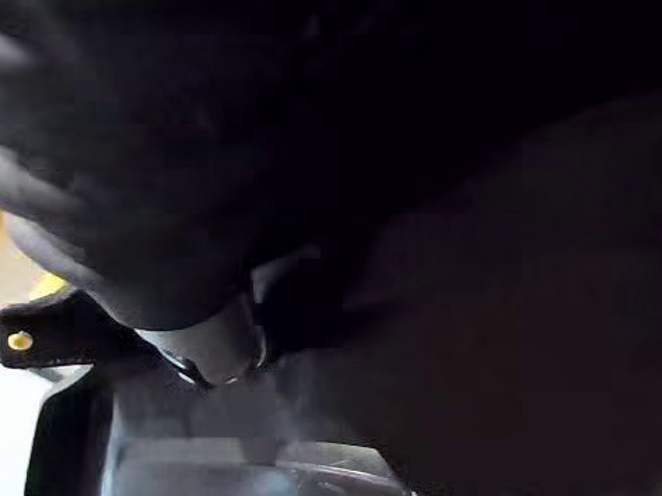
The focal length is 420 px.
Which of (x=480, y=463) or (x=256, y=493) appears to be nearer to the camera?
(x=480, y=463)

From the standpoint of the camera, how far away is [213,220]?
67mm

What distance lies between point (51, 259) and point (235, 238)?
0.027m

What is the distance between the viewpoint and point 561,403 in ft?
0.248

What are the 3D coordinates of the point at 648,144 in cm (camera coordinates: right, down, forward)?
(6.4, -2.1, 8.9)

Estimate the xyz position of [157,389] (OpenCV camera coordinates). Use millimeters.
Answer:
(-53, 43, 126)

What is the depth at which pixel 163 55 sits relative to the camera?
0.151ft

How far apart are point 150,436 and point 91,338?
35 mm

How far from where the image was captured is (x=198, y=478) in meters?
0.112

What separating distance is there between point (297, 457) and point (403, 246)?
0.188 feet

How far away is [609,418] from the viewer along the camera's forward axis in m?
0.071

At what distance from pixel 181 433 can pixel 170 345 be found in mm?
47

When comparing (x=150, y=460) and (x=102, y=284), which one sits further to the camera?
(x=150, y=460)

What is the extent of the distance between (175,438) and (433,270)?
8.8cm

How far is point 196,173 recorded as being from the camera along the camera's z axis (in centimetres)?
5.9

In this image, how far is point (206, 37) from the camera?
1.87 inches

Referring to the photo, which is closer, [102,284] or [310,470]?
[102,284]

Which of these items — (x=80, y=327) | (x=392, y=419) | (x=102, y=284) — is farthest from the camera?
(x=80, y=327)

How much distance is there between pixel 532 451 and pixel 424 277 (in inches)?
1.61

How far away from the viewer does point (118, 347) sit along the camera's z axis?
0.118 meters

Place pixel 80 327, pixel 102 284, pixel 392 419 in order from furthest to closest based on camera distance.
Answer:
pixel 80 327 > pixel 392 419 > pixel 102 284

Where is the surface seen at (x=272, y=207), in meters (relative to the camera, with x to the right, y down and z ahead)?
(-0.010, -0.007, 0.076)

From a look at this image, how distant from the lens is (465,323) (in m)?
0.090
